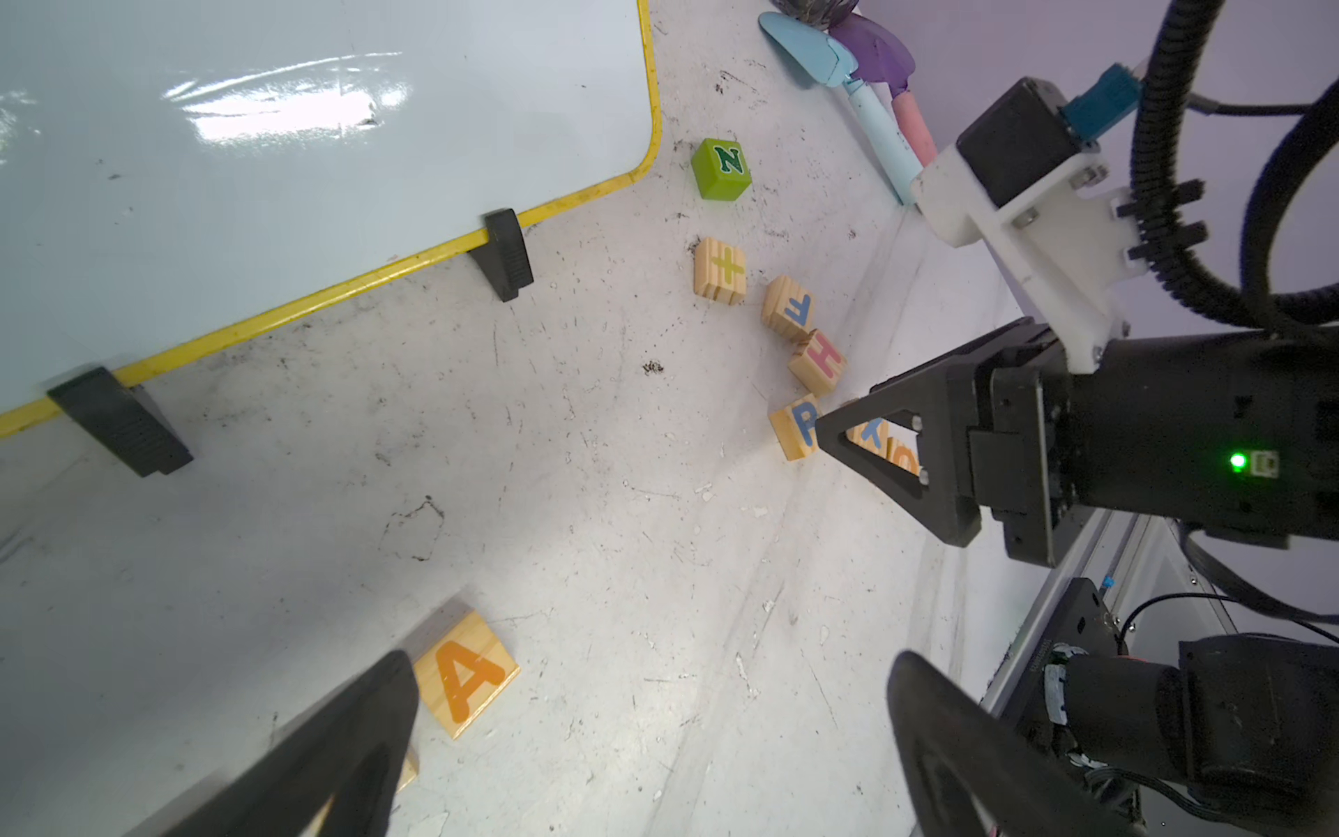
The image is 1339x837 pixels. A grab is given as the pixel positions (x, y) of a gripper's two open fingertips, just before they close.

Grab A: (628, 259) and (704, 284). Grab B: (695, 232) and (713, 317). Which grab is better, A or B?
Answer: B

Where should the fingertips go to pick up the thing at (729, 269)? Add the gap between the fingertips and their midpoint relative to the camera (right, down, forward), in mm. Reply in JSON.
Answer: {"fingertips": [[701, 329], [727, 228]], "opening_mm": 77, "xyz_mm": [35, -81, 296]}

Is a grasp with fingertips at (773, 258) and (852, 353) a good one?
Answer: No

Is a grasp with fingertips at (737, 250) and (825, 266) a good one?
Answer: No

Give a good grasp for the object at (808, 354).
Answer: [[771, 355], [817, 323]]

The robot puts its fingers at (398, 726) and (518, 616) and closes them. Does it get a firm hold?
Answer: Yes

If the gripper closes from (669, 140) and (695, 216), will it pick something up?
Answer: No

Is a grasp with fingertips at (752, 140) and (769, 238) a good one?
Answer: No

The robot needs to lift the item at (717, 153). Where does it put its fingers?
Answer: [[707, 126], [727, 230]]

